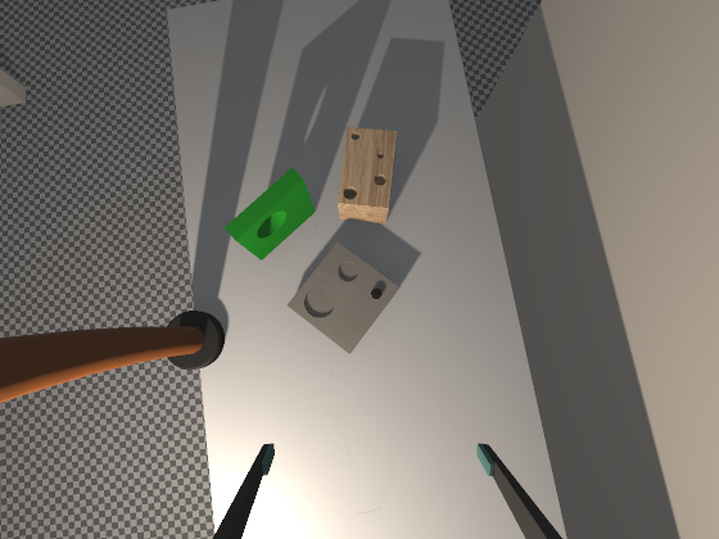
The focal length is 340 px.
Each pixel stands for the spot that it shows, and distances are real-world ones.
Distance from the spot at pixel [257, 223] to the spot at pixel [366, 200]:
15.7 centimeters
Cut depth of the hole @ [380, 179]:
1.5 centimeters
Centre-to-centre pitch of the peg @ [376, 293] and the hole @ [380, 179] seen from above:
16.1 centimeters
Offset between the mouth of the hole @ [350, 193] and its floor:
3.6 centimeters
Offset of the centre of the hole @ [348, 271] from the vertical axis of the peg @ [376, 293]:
5.4 centimeters
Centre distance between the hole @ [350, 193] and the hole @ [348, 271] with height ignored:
10.8 centimeters
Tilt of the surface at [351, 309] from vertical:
90 deg
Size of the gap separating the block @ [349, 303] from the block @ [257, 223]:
6.8 centimeters
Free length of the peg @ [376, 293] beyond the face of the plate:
0.6 centimeters
